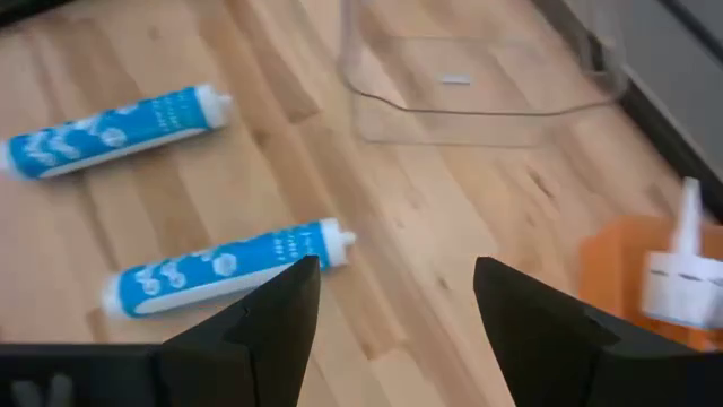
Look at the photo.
Looking at the surface at (251, 315) and the surface at (441, 349), the one further back is the surface at (441, 349).
Of the surface at (210, 224) and the surface at (144, 28), the one with the larger depth is the surface at (144, 28).
Looking at the surface at (670, 198) and the surface at (639, 367), what sits nearer the lens is the surface at (639, 367).
The depth of the surface at (159, 117) is 37.1 centimeters.
The surface at (670, 198) and the surface at (159, 117) sit about 56.0 centimeters from each other.
